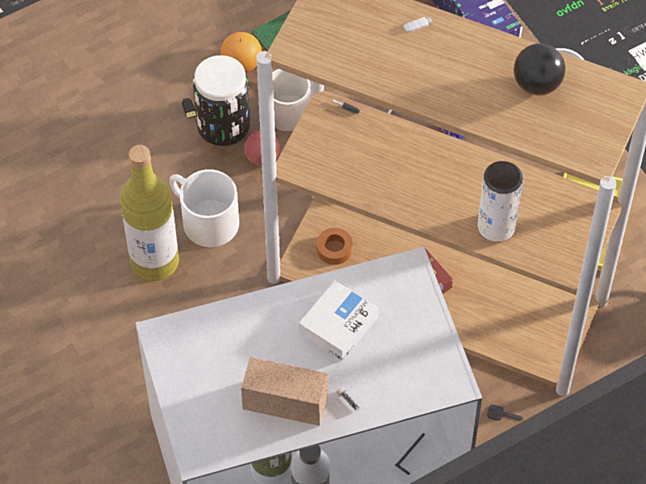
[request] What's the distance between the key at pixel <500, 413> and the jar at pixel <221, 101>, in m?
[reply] ~0.65 meters
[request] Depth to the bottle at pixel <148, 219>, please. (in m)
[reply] ~3.01 meters
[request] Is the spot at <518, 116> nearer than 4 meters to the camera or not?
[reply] Yes
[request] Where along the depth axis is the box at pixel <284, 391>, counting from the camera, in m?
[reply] ~2.67 meters
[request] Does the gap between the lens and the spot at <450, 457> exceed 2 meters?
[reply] Yes
